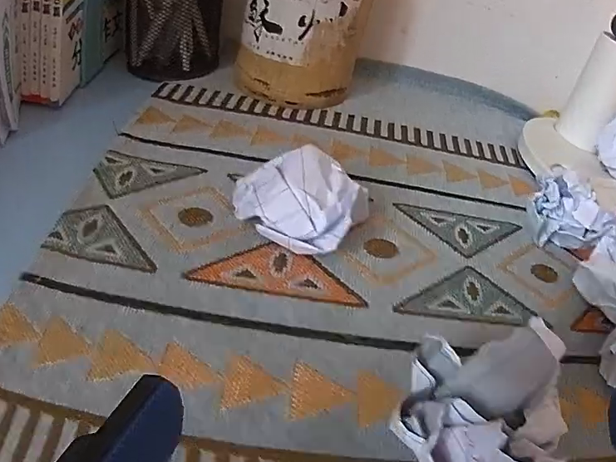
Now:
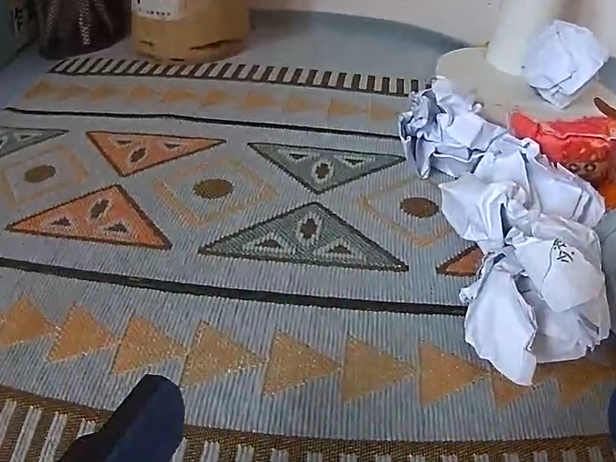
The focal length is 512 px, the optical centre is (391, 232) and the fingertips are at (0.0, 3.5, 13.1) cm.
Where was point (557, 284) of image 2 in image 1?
out of view
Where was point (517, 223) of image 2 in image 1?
out of view
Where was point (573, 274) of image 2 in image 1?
out of view
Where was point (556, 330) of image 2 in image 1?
out of view
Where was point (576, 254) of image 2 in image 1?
out of view
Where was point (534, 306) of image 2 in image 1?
out of view
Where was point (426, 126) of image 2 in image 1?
[555, 208]
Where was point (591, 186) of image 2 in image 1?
out of view
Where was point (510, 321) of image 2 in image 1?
out of view
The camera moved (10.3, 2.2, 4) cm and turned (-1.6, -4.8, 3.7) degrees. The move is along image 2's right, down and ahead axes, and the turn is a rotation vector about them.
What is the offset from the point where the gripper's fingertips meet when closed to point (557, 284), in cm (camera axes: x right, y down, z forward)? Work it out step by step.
Same point in image 1: out of view, so can't triangulate
Depth ≈ 15.7 cm
Right of the camera ≈ 5.3 cm
Down from the camera ≈ 1.7 cm
From the fingertips = (right, down, depth) - fingertips = (5.3, 1.7, 15.7) - (0.0, 3.5, 13.1) = (5.3, -1.8, 2.6) cm
Between the fingers? no
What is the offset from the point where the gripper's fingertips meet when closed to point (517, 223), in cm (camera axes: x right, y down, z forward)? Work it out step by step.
Same point in image 1: out of view, so can't triangulate
Depth ≈ 18.5 cm
Right of the camera = (x - centre x) × depth / focal length = (517 - 391) × 18.5 / 512 = 4.6 cm
Down from the camera = (y - centre y) × depth / focal length = (223 - 232) × 18.5 / 512 = -0.3 cm
From the fingertips = (right, down, depth) - fingertips = (4.6, -0.3, 18.5) - (0.0, 3.5, 13.1) = (4.6, -3.8, 5.4) cm
Between the fingers? no
